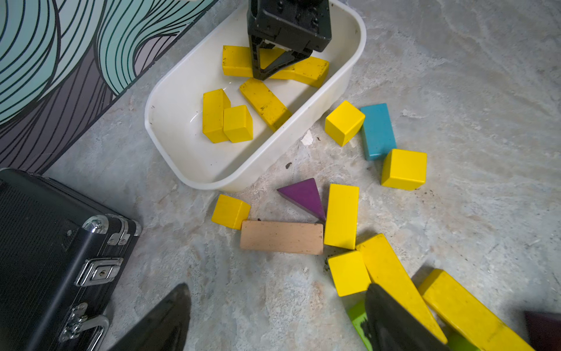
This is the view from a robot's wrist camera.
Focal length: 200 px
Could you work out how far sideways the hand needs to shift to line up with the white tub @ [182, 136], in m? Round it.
From here, 0.13m left.

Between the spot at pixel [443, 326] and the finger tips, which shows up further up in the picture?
In the picture, the finger tips appear further up.

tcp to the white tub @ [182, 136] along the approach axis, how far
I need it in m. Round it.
About 0.21m, forward only.

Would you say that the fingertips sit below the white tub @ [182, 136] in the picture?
Yes.

